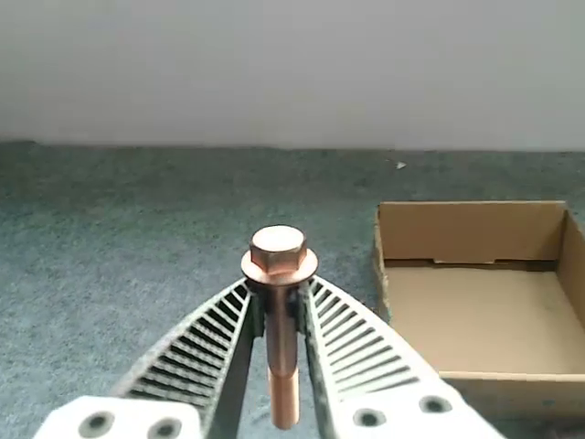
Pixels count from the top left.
- What depth does the camera see the white wall at [293, 64] at?
- 0.443 m
- How far off is pixel [9, 93] from whoever took this picture?
- 0.507 m
- So how far is the copper bolt at [278, 262] from pixel [9, 93]?
- 0.547 m
- Which of these two is further from the camera: pixel [398, 269], the copper bolt at [278, 262]?
- pixel [398, 269]
- camera to pixel [247, 168] distance pls
- 0.484 m
